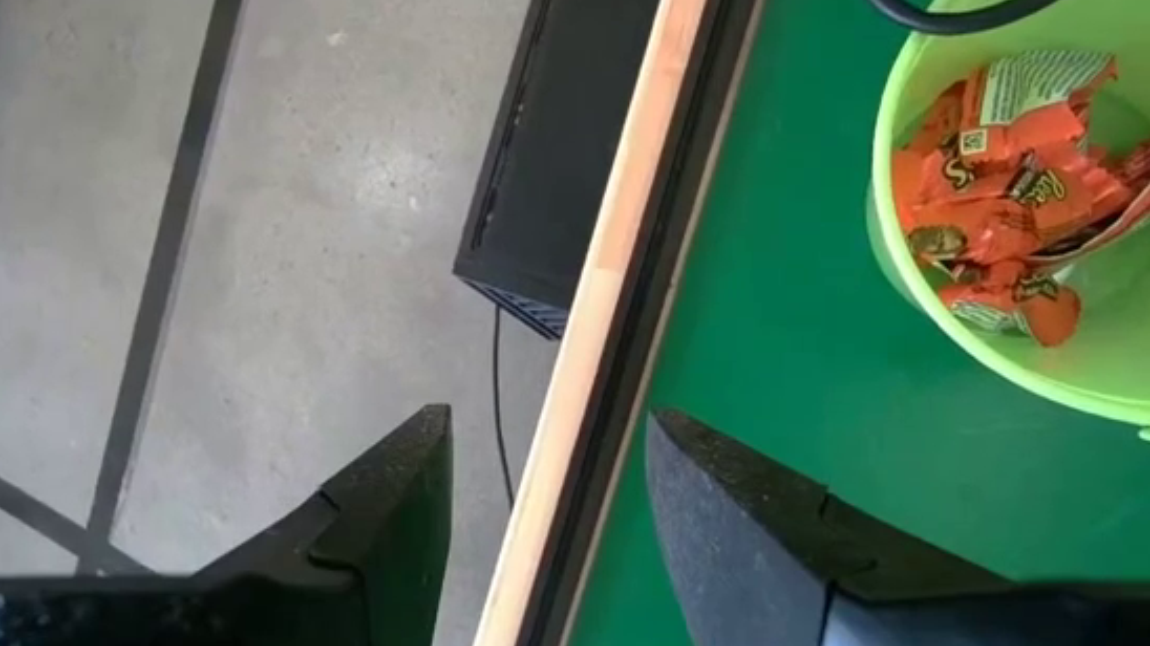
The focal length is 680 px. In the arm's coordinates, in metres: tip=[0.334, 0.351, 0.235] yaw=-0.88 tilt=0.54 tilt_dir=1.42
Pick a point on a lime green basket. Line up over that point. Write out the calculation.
Lime green basket: at (1098, 359)
Where the gripper would land: (697, 376)
Gap right in the picture ≈ 0.141 m
Gap up in the picture ≈ 0.008 m
Picture right, in the arm's axes = (cos(yaw), sin(yaw)) = (cos(-0.88), sin(-0.88)) = (0.637, -0.771)
Picture up, in the arm's axes = (-sin(yaw), cos(yaw)) = (0.771, 0.637)
Move = gap right × picture right + gap up × picture up = 0.141 × (0.637, -0.771) + 0.008 × (0.771, 0.637) = (0.096, -0.104) m
Goal = tip + move = (0.334, 0.351) + (0.096, -0.104) = (0.430, 0.247) m
Distance to move = √(0.096² + (-0.104)²) = 0.142 m
Lined up before the move (within 0.02 m)? 0.142 ≥ 0.02, so no
